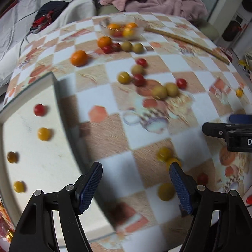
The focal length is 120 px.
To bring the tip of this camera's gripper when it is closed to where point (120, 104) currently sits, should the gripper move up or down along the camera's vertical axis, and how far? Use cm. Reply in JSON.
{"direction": "up", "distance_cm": 7.9}

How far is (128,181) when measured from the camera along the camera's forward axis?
15.9cm

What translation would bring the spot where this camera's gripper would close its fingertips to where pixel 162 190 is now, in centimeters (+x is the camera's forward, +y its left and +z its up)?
(1.0, -3.8, -4.5)

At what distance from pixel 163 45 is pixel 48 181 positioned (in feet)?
1.325

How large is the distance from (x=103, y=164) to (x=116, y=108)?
93 millimetres

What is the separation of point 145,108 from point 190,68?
17.2cm

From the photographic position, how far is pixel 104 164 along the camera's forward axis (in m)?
0.167

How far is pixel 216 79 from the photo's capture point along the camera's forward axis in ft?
0.768

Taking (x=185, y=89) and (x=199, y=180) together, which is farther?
(x=185, y=89)

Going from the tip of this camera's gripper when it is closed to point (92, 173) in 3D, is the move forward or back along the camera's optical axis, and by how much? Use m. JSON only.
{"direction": "back", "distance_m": 0.037}

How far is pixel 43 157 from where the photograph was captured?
161 millimetres

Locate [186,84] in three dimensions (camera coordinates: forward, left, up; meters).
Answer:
(0.202, -0.116, 0.083)

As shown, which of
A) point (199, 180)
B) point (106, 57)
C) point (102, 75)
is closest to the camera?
point (199, 180)

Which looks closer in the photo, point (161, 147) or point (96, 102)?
point (161, 147)

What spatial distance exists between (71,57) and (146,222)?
33.6 cm

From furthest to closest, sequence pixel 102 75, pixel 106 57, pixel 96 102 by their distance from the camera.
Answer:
pixel 106 57 → pixel 102 75 → pixel 96 102

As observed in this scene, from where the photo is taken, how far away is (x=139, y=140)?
17.9 cm

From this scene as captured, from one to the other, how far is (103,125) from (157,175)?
0.369 ft

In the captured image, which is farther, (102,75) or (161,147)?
(102,75)

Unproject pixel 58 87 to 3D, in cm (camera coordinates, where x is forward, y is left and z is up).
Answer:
(21.2, 14.2, 8.2)

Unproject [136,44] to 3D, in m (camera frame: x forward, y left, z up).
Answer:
(0.228, -0.020, 0.189)

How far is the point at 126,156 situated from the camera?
0.562 ft

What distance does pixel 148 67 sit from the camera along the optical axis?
23.1cm

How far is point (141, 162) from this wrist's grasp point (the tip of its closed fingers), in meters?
0.043

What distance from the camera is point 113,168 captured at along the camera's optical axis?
0.541 ft

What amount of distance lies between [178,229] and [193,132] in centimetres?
17.0

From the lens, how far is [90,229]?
12.6 cm
